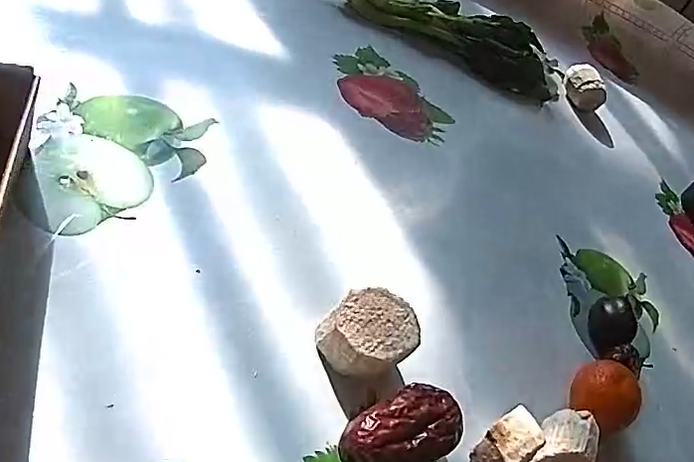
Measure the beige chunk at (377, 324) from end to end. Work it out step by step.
Real span ≈ 3.5 cm
Edges: (329, 364), (406, 301)
Span in pixels = sqrt((406 - 329)^2 + (364 - 301)^2) = 99 px
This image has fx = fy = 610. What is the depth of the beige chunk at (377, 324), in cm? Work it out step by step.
Distance = focal length * real span / span in pixels = 610 * 3.5 / 99 = 21.6 cm
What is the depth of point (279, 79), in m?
0.308
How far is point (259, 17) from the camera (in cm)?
34.1
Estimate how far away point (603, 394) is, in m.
0.236
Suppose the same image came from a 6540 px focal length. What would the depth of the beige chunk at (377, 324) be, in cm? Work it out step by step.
Distance = focal length * real span / span in pixels = 6540 * 3.5 / 99 = 231.2 cm
